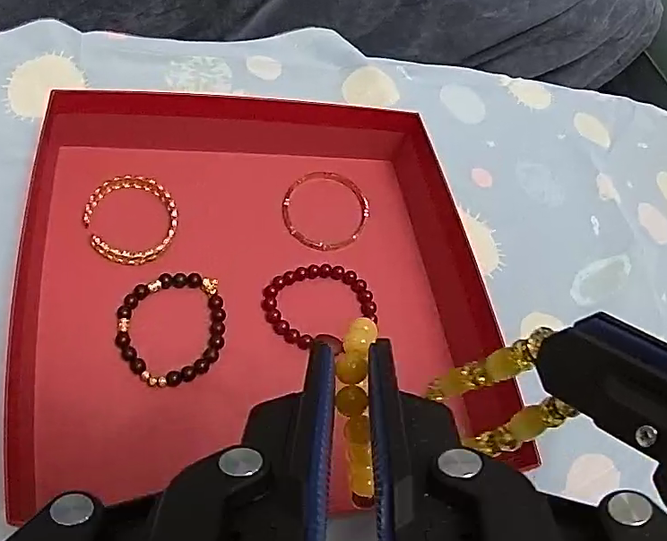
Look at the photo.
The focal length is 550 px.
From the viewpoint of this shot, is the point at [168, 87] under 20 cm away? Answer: no
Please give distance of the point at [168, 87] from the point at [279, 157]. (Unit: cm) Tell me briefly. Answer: Measured in 3D, the distance from the point at [168, 87] to the point at [279, 157] is 10.3 cm.
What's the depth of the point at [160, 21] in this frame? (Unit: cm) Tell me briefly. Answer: The range from the camera to the point at [160, 21] is 76.5 cm.
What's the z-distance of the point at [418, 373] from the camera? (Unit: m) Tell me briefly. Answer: The point at [418, 373] has a depth from the camera of 0.314 m.
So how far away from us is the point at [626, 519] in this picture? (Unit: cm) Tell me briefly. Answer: In this image, the depth of the point at [626, 519] is roughly 6.4 cm.
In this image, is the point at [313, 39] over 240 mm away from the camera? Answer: yes
